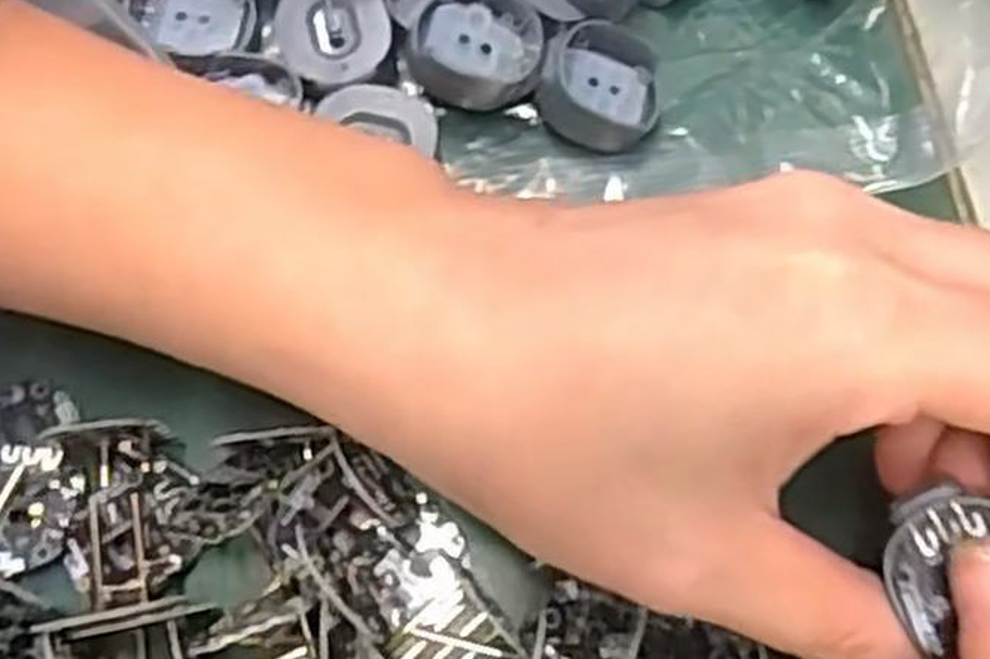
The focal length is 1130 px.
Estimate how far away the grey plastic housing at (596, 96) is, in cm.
25.5
